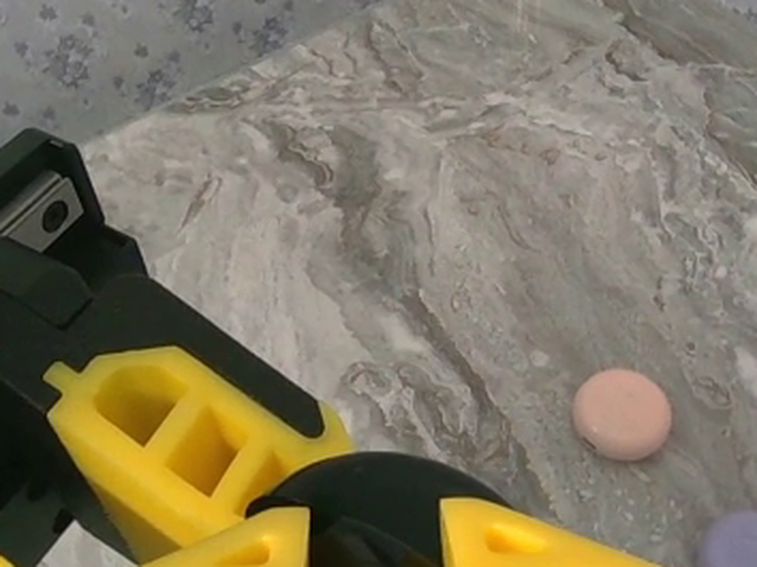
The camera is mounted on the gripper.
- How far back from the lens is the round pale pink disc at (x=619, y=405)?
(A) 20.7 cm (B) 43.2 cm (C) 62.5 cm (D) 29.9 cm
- (B)
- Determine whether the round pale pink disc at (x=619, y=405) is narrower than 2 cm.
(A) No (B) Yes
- (A)
